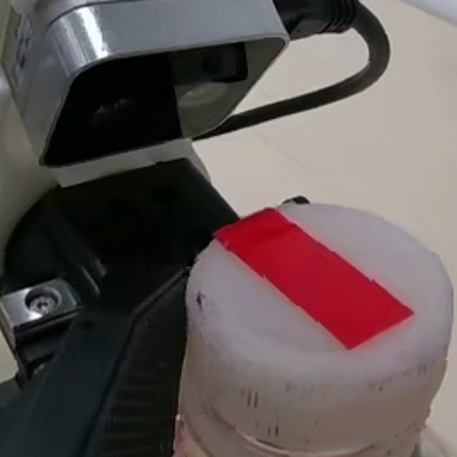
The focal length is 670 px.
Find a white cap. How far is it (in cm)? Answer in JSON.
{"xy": [308, 418], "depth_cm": 9.0}
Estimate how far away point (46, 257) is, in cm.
14.5
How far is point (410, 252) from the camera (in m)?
0.112
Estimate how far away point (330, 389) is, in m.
0.089
